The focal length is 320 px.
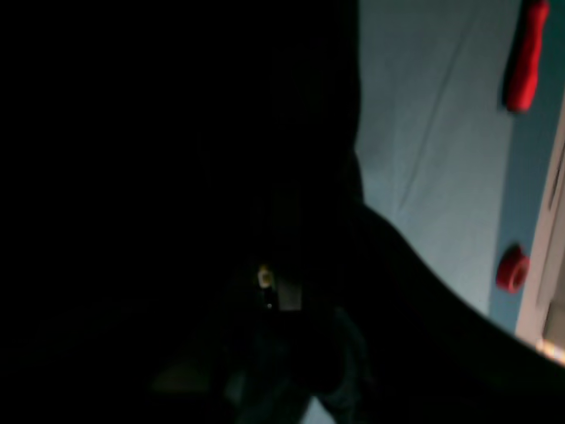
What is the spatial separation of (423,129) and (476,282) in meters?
0.189

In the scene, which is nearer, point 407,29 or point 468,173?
point 407,29

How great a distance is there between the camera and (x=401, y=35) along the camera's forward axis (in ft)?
0.532

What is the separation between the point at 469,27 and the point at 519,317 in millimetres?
406

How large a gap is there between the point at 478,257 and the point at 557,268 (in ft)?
0.824

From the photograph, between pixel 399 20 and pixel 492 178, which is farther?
pixel 492 178

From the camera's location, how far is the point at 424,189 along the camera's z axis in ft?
0.691

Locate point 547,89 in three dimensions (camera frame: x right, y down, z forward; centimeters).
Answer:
(23.2, -10.8, 26.1)

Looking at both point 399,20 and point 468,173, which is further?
point 468,173

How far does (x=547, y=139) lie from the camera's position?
29.2cm

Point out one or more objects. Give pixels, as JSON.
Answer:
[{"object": "shirt", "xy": [109, 176]}]

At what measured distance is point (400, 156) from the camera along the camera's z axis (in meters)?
0.189

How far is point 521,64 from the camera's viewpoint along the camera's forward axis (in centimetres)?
22.3

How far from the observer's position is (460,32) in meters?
0.184

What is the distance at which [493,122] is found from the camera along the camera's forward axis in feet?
0.759

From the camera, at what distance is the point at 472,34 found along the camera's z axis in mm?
190

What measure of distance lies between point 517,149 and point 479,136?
0.070 m

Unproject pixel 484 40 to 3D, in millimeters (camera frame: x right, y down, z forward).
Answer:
(132, -112, 198)
